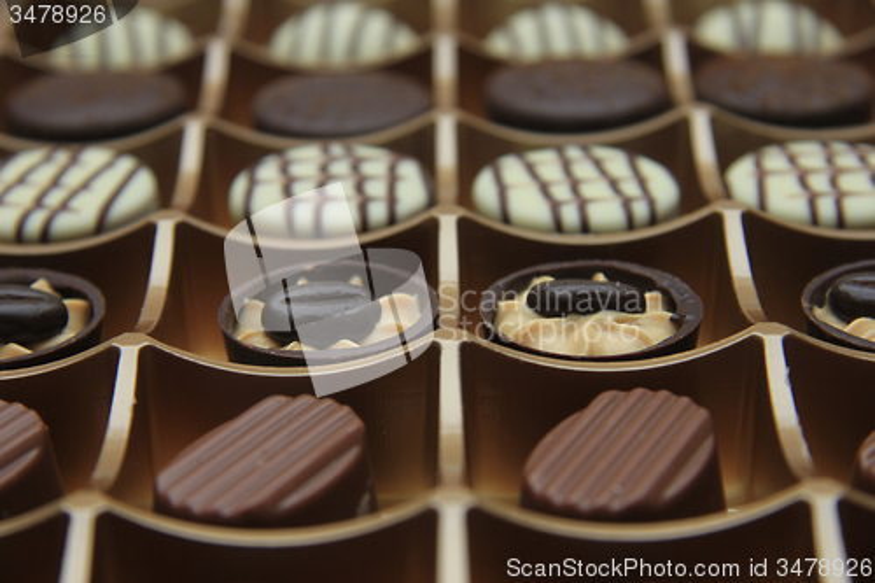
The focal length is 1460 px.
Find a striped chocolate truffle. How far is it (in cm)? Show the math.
Location: (273, 468)
Opposite edges: (156, 489), (366, 452)
Size in the image = sqrt((366 - 156)^2 + (489 - 452)^2) = 213 px
Real size: about 2.4 cm
Distance from the camera = focal length * real size / size in the image = 1460 * 2.4 / 213 = 16.5 cm
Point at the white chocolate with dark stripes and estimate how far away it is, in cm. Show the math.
Location: (324, 209)
Opposite edges: (230, 196), (431, 184)
Size in the image = sqrt((431 - 230)^2 + (196 - 184)^2) = 201 px
Real size: about 3.1 cm
Distance from the camera = focal length * real size / size in the image = 1460 * 3.1 / 201 = 22.5 cm
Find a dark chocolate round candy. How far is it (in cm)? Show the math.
Location: (574, 95)
Opposite edges: (487, 98), (667, 91)
Size in the image = sqrt((667 - 487)^2 + (98 - 91)^2) = 180 px
Real size: about 3.1 cm
Distance from the camera = focal length * real size / size in the image = 1460 * 3.1 / 180 = 25.1 cm
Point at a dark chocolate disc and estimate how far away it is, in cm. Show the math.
Location: (321, 314)
Opposite edges: (261, 317), (382, 310)
Size in the image = sqrt((382 - 261)^2 + (317 - 310)^2) = 121 px
Real size: about 1.6 cm
Distance from the camera = focal length * real size / size in the image = 1460 * 1.6 / 121 = 19.3 cm
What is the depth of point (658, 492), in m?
0.16
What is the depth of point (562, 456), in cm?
16.8
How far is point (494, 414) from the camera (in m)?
0.19
